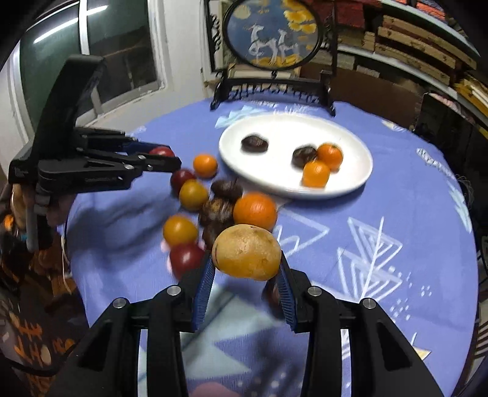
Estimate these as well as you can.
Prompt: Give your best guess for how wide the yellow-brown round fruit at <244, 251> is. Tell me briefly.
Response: Close to 1.5 inches.

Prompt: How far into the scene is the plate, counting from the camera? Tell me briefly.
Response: 14.0 inches or so.

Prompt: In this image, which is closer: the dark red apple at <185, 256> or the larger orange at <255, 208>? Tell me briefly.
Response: The dark red apple is in front.

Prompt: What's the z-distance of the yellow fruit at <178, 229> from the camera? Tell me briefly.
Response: Looks like 6.8 inches.

